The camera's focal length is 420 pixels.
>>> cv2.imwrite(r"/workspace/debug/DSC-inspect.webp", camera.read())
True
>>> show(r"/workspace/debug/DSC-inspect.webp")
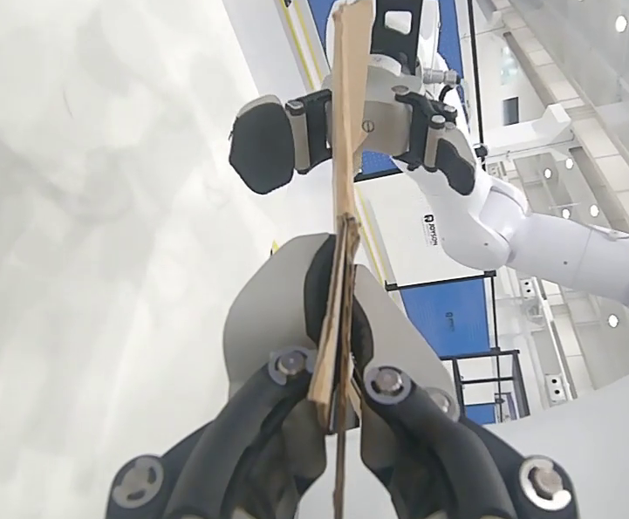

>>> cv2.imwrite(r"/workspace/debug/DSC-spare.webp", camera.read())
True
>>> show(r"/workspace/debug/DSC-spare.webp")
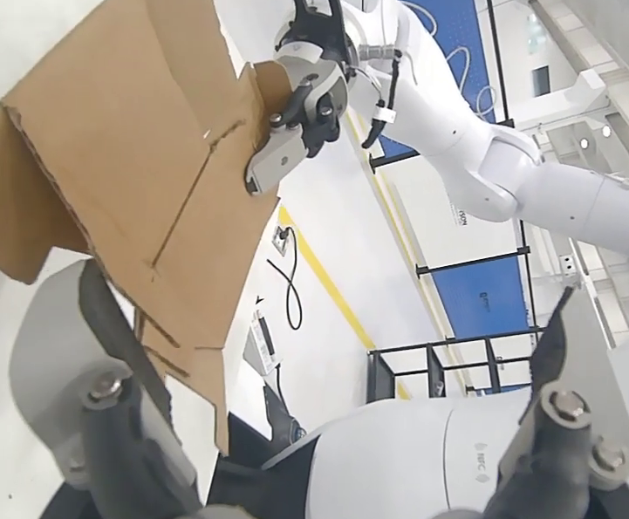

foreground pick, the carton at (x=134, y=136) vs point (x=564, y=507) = Point (x=564, y=507)
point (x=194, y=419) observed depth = 394 millimeters
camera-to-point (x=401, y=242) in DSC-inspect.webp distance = 4210 millimeters
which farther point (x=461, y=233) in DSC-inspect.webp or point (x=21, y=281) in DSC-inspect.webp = Point (x=461, y=233) in DSC-inspect.webp
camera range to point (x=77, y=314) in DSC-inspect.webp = 282 millimeters
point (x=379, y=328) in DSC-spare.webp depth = 2909 millimeters
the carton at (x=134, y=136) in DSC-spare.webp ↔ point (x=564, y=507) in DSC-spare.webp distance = 177 millimeters
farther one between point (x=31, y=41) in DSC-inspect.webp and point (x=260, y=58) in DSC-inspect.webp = Point (x=260, y=58) in DSC-inspect.webp
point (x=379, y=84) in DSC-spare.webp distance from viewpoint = 367 millimeters
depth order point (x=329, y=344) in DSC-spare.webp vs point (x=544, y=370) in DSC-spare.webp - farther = Point (x=329, y=344) in DSC-spare.webp
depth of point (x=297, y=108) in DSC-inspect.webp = 264 millimeters
